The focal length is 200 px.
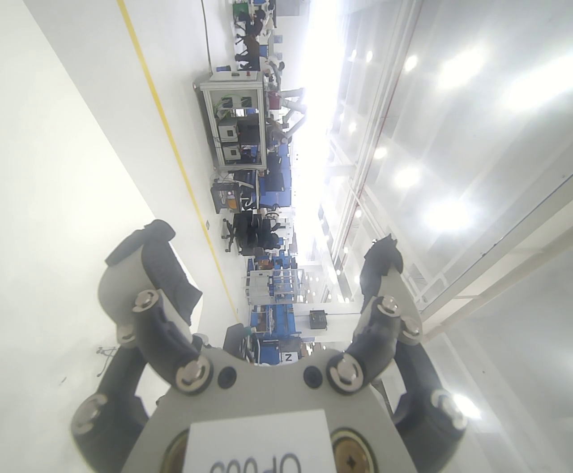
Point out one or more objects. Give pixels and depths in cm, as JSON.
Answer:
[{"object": "metal-framed cabinet", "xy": [233, 120], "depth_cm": 308.8}, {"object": "high ceiling", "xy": [492, 134], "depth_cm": 339.1}]

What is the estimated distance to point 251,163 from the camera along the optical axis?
3.448m

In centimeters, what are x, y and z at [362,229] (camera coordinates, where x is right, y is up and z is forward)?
(308.7, 20.9, 705.8)

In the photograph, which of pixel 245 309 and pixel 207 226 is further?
pixel 245 309

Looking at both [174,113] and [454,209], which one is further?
[454,209]

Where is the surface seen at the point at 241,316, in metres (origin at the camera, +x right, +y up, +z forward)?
(-0.895, -2.104, 5.153)

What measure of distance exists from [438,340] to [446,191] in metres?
3.747

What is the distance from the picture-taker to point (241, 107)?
115.74 inches

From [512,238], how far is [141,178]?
503.5 cm

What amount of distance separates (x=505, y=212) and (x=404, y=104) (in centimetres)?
337.8

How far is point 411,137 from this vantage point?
16.192ft

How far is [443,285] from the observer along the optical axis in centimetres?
467.0

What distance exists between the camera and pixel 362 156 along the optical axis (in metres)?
6.398

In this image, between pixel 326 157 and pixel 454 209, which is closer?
pixel 454 209

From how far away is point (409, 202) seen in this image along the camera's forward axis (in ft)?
17.237

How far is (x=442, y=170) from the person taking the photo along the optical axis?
4321 millimetres

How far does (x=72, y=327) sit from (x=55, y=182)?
9.33 inches

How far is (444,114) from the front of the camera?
13.430 feet
